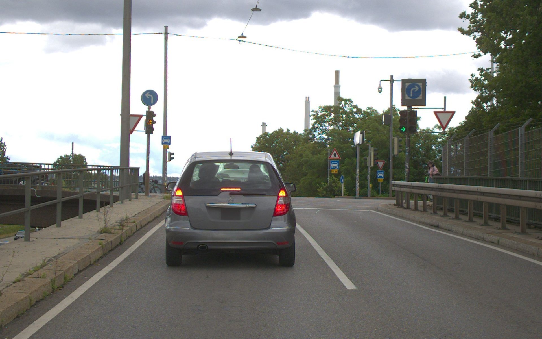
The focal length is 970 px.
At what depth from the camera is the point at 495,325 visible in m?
8.72

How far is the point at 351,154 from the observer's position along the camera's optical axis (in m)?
79.2

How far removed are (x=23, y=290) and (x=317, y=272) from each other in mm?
4360

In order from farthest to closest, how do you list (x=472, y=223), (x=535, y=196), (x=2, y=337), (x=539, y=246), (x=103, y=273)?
(x=472, y=223)
(x=535, y=196)
(x=539, y=246)
(x=103, y=273)
(x=2, y=337)

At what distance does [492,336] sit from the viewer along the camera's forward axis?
8.19 metres

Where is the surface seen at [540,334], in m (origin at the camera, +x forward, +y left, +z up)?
(8.38, -2.35, -1.45)

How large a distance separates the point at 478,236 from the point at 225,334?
11637 millimetres

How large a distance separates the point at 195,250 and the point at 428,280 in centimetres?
295

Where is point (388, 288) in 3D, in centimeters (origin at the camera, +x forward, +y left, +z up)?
(1110, -137, -140)

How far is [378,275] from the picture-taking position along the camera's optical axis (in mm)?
12299

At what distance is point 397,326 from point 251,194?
4.33m

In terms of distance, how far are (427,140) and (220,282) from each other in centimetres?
6752

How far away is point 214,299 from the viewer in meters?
10.1

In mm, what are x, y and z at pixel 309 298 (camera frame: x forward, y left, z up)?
(10311, -427, -1401)

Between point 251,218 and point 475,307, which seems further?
point 251,218

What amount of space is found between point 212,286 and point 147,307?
66.5 inches

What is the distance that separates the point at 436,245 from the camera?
16971 millimetres

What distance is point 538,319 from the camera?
9131 millimetres

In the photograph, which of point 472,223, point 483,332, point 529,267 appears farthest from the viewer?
point 472,223

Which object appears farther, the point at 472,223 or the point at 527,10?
the point at 527,10

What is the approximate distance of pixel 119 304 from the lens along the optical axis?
9683 mm

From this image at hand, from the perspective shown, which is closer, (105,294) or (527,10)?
(105,294)

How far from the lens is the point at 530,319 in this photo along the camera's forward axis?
29.9 feet
